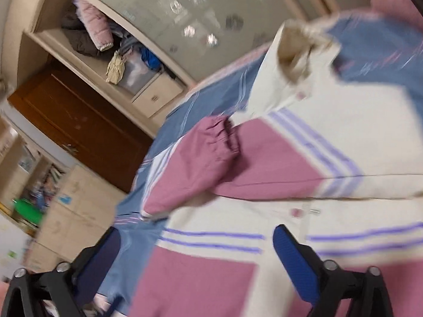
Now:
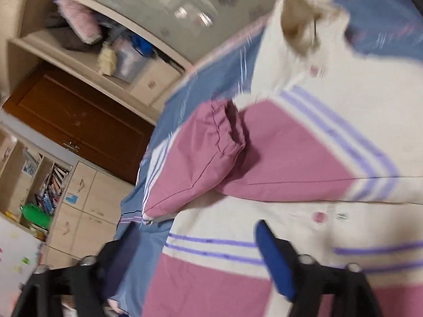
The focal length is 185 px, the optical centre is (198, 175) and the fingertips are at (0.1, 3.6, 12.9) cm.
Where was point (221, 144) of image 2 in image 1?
[218, 151]
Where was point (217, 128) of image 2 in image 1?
[215, 138]
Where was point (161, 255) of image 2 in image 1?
[155, 248]
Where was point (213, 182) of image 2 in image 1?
[209, 182]
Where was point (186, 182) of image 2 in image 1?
[185, 182]
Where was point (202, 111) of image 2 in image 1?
[203, 123]
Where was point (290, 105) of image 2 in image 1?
[277, 124]
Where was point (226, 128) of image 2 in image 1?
[223, 138]
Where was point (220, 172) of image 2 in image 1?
[216, 174]
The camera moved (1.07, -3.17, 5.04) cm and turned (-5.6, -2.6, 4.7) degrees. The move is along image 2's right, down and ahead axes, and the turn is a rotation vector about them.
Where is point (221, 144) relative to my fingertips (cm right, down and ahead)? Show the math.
Match in image 1: (218, 151)
Lens distortion: small
Corrected for the turn = (218, 151) rotated by (5.6, 2.6, -4.7) degrees = (224, 130)
Disparity in y = 130 - 144 = -14 px
Pixels from centre = 130 - 175 = -45 px
Depth = (focal length * move down - pixels from centre * move ahead) / disparity = (185 * (-3.17) - (-45) * 5.04) / (-14) = (-586.45 - (-226.8)) / (-14) = -359.65 / (-14) = 25.7 cm
Right of the camera = (x - centre x) * depth / focal length = (221 - 198) * 25.7 / 185 = 3.2 cm
Down from the camera = (y - centre y) * depth / focal length = (144 - 175) * 25.7 / 185 = -4.3 cm
Offset = (right, down, depth) - fingertips = (3.2, -4.3, 25.7) - (0.1, 3.6, 12.9) = (3.1, -7.9, 12.8) cm
Would the fingertips close on that exact spot? no
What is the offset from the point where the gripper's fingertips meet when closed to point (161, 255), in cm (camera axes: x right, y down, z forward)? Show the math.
Match in image 1: (155, 248)
Lens distortion: small
Corrected for the turn = (155, 248) rotated by (5.6, 2.6, -4.7) degrees = (170, 230)
Disparity in y = 230 - 255 = -25 px
Pixels from centre = 230 - 175 = 55 px
Depth = (focal length * move down - pixels from centre * move ahead) / disparity = (185 * (-3.17) - 55 * 5.04) / (-25) = (-586.45 - 277.2) / (-25) = -863.65 / (-25) = 34.5 cm
Right of the camera ~ -7.5 cm
Down from the camera ~ 16.2 cm
Offset = (right, down, depth) - fingertips = (-7.5, 16.2, 34.5) - (0.1, 3.6, 12.9) = (-7.6, 12.6, 21.6) cm
Would the fingertips close on that exact spot? no
